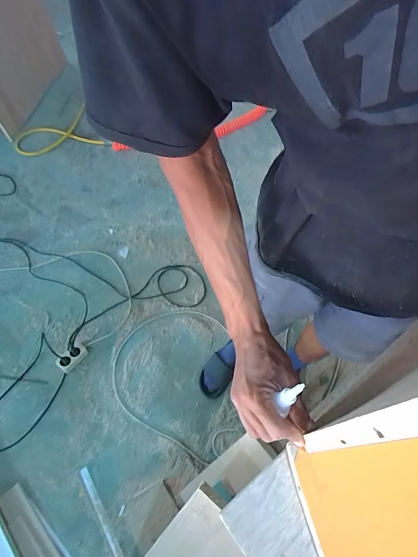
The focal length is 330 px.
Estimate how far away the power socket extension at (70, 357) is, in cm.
122.1
